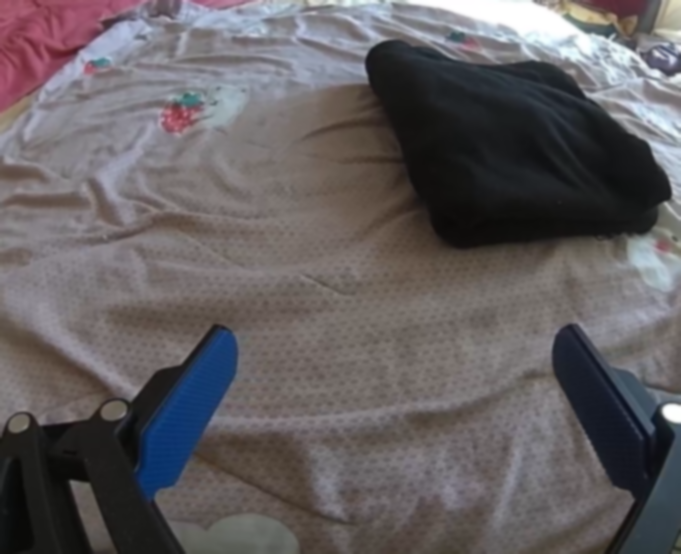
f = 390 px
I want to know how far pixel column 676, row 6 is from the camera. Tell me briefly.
Looks like 936mm.
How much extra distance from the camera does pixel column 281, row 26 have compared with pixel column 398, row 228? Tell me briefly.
Around 234mm deeper.
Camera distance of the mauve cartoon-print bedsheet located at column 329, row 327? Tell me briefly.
About 191mm from the camera.
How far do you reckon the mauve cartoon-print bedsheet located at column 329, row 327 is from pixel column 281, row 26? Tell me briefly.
Straight line: 471mm.
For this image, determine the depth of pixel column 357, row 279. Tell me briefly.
Somewhere near 207mm.
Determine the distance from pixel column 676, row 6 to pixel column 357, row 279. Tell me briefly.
Roughly 2070mm.
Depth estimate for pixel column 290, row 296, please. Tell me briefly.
I'd estimate 199mm.
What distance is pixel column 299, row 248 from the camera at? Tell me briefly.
Approximately 222mm.
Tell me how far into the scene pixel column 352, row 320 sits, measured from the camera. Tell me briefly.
I'd say 194mm.
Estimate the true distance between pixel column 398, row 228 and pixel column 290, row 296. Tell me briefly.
Looks like 79mm.
